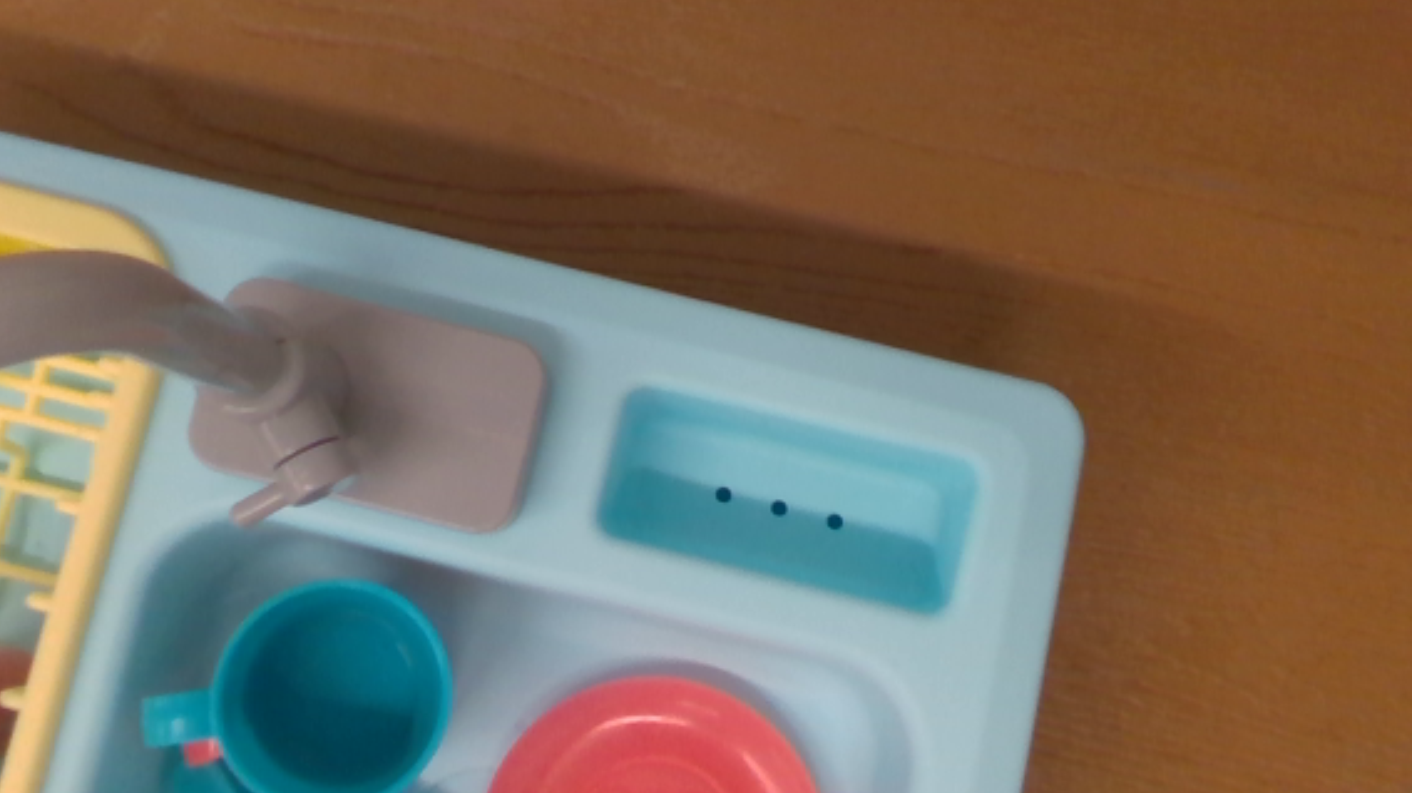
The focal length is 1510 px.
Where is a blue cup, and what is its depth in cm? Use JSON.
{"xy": [326, 704], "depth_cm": 42.4}
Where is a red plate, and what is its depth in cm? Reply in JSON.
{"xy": [674, 749], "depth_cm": 43.1}
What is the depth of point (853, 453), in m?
0.414
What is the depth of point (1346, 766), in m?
0.470
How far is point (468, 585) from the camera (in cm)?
44.8
